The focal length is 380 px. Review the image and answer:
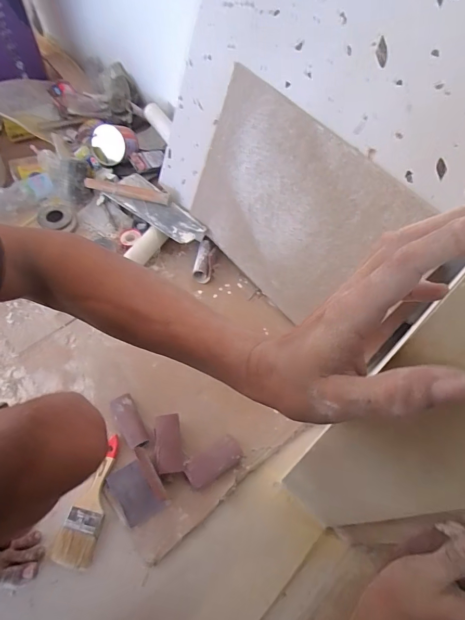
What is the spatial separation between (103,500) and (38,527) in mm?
112

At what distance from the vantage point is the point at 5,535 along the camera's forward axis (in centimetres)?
39.0

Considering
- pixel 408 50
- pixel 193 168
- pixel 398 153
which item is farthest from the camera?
pixel 193 168

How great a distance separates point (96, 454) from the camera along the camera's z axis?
1.247ft

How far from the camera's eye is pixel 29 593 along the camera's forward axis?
59.0 cm

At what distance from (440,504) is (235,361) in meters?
0.189

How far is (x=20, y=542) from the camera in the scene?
617mm

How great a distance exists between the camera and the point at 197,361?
0.278 metres

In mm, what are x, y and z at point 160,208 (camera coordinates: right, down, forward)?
(-173, -246, 925)

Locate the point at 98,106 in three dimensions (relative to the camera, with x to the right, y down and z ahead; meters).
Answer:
(-0.379, -0.574, 1.081)

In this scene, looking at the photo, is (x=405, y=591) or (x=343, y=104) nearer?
(x=405, y=591)

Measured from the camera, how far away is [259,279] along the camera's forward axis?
855 mm

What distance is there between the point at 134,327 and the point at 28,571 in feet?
1.840

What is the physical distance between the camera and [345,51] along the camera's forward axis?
0.557 meters

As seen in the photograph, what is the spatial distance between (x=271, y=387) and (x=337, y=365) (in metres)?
0.049

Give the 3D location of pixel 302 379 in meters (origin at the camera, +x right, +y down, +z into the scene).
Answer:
(0.039, 0.039, 0.212)

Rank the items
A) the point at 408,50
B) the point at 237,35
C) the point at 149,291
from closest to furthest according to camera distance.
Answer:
the point at 149,291, the point at 408,50, the point at 237,35

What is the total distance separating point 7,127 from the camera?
1084mm

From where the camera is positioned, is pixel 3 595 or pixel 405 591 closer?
pixel 405 591

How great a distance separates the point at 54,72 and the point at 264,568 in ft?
4.946

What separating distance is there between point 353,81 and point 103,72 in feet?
2.947

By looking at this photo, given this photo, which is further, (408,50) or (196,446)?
(196,446)

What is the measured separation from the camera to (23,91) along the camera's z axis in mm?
1082
